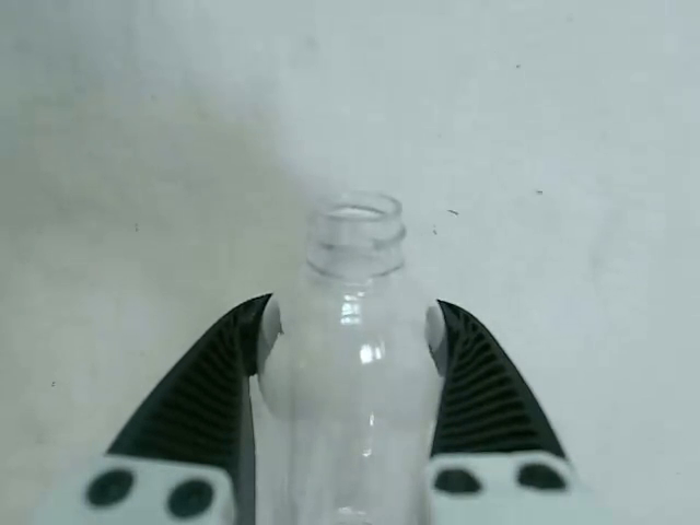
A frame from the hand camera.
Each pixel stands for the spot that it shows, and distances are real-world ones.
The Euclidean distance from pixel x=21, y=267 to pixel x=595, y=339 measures 20.2 cm.
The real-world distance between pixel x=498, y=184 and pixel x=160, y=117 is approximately 10.8 cm.
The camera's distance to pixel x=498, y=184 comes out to 16.0 cm.
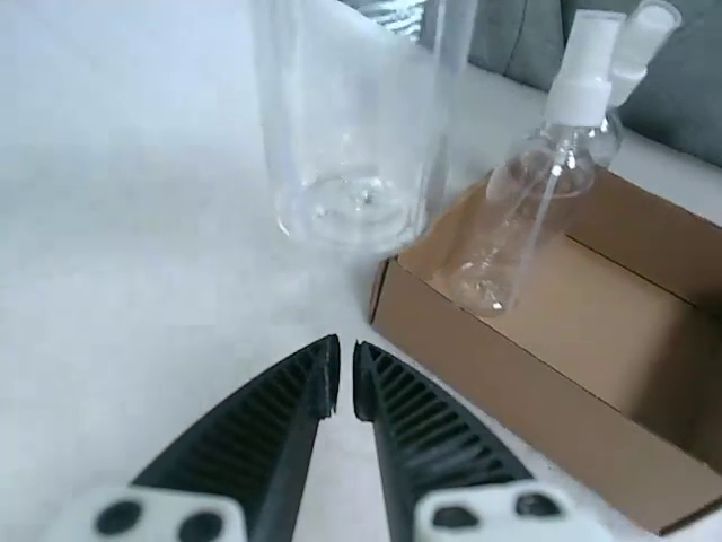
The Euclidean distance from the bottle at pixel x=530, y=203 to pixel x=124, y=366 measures 20.8 cm.
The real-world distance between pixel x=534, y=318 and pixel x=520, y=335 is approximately 1.7 cm.
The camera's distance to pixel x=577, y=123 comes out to 22.5 cm.
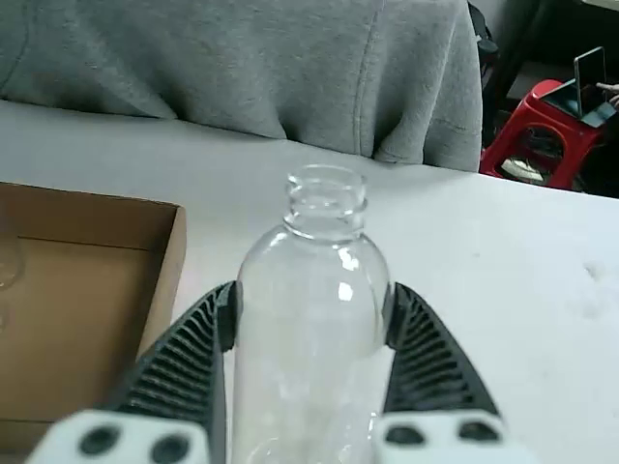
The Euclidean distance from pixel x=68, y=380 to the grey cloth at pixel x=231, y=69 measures 28.2 cm.
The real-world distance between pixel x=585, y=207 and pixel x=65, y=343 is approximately 56.0 cm.
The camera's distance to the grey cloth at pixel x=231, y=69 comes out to 39.6 cm.
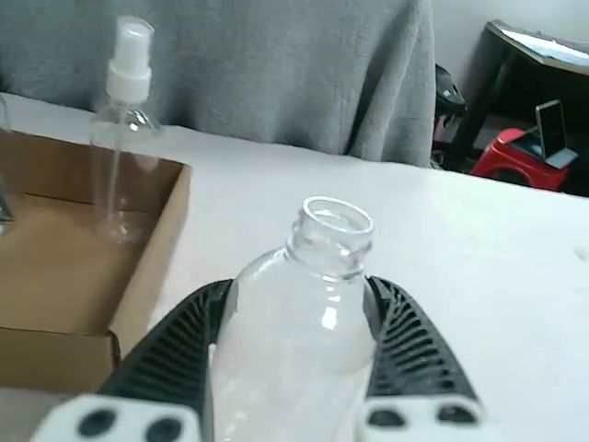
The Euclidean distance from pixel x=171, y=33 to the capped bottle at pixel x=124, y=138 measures 21.7 cm.
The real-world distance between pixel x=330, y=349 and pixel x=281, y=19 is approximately 39.2 cm.
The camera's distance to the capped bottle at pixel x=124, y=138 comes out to 26.9 cm.
